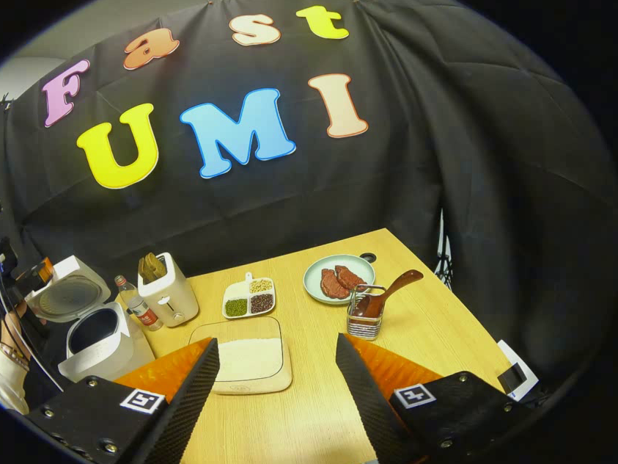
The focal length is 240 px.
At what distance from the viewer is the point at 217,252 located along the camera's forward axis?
857 millimetres

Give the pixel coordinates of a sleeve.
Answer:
[4, 377]

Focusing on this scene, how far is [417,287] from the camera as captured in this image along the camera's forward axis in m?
0.585

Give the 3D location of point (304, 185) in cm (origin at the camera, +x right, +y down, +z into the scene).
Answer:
(-1.3, -19.3, 85.1)

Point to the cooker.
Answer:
(97, 340)

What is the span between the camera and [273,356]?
43.8cm

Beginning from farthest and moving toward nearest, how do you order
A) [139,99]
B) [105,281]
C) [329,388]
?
[105,281] → [139,99] → [329,388]

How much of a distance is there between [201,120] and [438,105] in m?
0.845

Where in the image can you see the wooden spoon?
(391, 286)

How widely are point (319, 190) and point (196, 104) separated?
57.0 centimetres

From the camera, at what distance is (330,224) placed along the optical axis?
943 millimetres

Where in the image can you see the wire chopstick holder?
(363, 324)

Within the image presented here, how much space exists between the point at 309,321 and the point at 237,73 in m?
0.910

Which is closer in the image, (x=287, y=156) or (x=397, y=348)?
(x=397, y=348)

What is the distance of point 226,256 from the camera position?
87.6 centimetres

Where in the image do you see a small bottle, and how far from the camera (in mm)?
(138,304), 484 mm

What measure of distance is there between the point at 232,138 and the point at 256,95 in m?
0.200

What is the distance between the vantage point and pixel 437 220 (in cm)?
94.2

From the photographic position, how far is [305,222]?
913 millimetres

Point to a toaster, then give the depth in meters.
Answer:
[167, 288], 0.504 meters

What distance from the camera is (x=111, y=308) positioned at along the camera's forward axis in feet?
1.383

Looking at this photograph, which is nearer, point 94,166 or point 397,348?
point 397,348

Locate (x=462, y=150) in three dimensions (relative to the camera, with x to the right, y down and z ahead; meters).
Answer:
(0.567, -0.334, 0.664)
